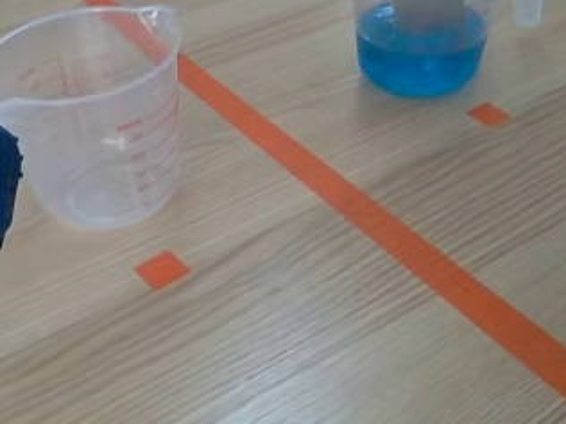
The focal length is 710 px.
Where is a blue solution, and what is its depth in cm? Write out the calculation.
Position in the image: (427, 63)
Edge pixels: (357, 47), (481, 55)
Apparent span = √((481 - 357)² + (55 - 47)²) = 124 px
Actual span ≈ 7.3 cm
Distance = focal length · actual span / apparent span = 710 · 7.3 / 124 = 41.8 cm
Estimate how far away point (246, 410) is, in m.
0.266
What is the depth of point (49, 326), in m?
0.307
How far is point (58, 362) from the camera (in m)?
0.291
